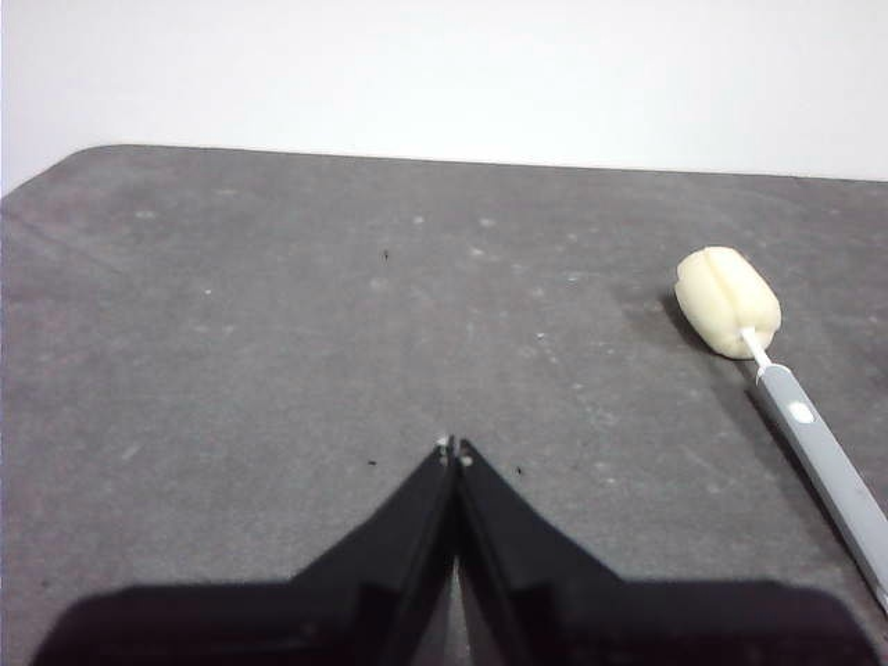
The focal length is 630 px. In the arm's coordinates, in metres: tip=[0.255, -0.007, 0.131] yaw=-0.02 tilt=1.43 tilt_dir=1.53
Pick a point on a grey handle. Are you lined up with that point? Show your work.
Grey handle: at (847, 496)
Spot straight below the gripper: below the picture
Gap right in the picture ≈ 0.187 m
Gap up in the picture ≈ 0.113 m
Picture right, in the arm's axes = (cos(yaw), sin(yaw)) = (cos(-0.02), sin(-0.02)) = (1.000, -0.020)
Picture up, in the arm's axes = (-sin(yaw), cos(yaw)) = (0.020, 1.000)
Move = gap right · picture right + gap up · picture up = 0.187 · (1.000, -0.020) + 0.113 · (0.020, 1.000) = (0.189, 0.109) m
Goal = tip + move = (0.255, -0.007) + (0.189, 0.109) = (0.444, 0.102) m
Distance to move = √(0.189² + 0.109²) = 0.218 m
Lined up (within 0.02 m)? 0.218 ≥ 0.02, so no
